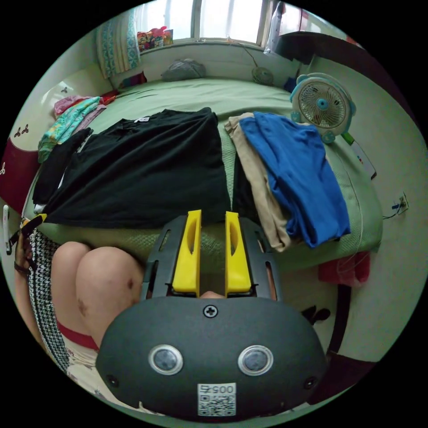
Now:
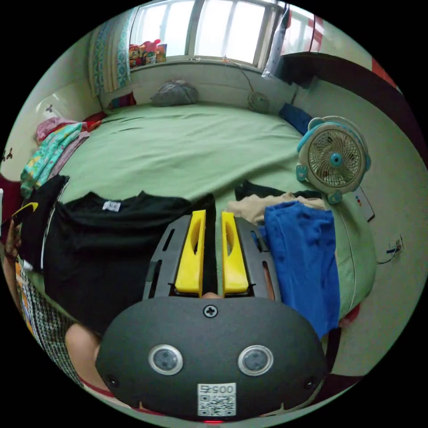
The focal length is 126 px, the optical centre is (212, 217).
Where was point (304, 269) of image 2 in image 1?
[293, 149]
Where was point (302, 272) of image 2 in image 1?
[291, 149]
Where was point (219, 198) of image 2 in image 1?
[222, 120]
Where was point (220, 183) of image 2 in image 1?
[222, 112]
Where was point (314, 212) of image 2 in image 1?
[299, 125]
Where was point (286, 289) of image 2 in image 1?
[274, 145]
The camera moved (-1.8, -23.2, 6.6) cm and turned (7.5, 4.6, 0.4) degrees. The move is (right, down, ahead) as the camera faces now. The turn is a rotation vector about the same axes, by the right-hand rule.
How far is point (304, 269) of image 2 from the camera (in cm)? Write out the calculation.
Match in image 1: (293, 149)
Lens distortion: too large to triangulate
Estimated depth ≈ 20.3 cm
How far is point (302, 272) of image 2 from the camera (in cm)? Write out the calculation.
Match in image 1: (291, 149)
Lens distortion: too large to triangulate
Estimated depth ≈ 19.8 cm
